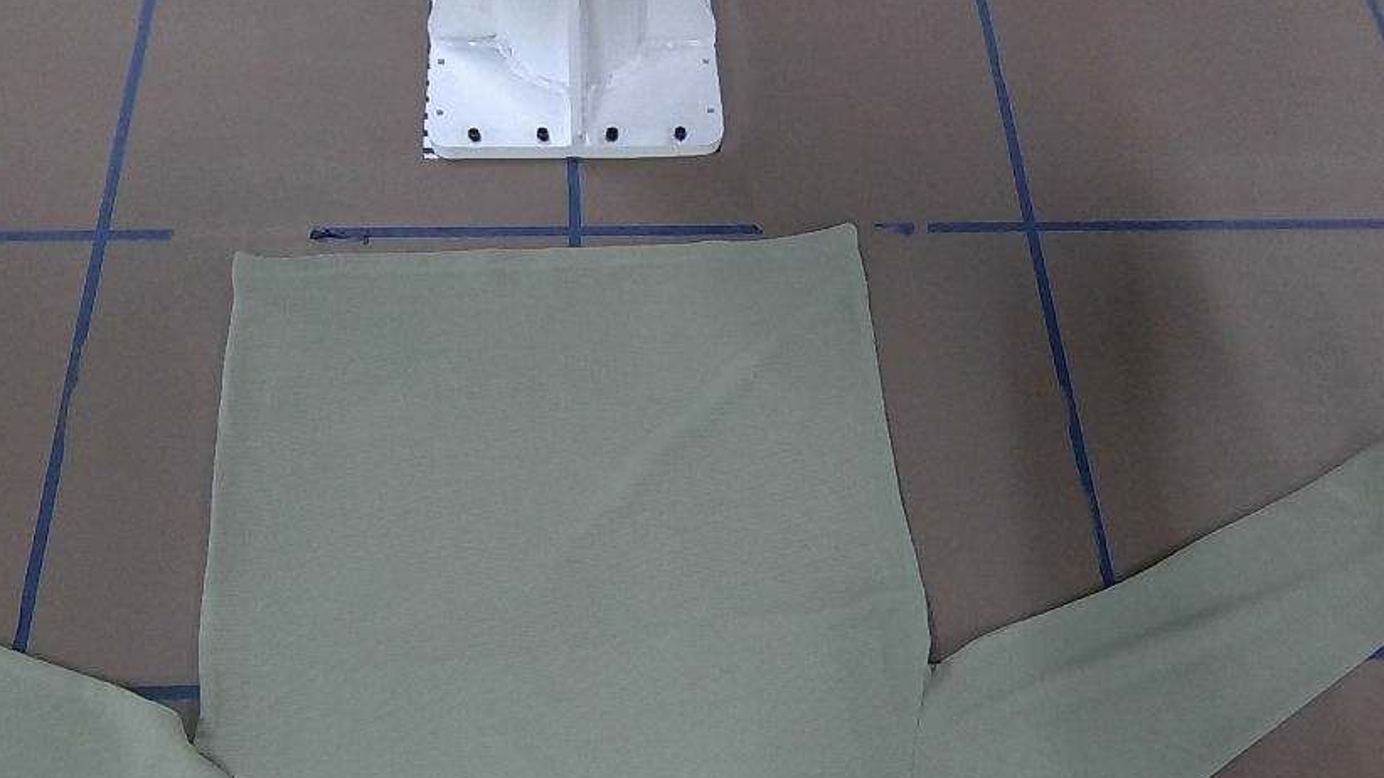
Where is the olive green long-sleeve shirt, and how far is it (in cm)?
(558, 733), 81.3 cm
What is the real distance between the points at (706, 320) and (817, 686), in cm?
32.8
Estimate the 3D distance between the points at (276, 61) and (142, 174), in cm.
16.6
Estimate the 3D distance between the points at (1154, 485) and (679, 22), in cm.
58.3
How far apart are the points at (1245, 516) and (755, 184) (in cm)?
49.1
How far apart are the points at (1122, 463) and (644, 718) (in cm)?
43.9
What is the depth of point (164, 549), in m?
0.86
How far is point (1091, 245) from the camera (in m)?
1.02
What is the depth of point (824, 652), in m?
0.84
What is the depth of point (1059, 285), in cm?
100.4
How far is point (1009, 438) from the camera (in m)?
0.94
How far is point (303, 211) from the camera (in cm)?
100.0
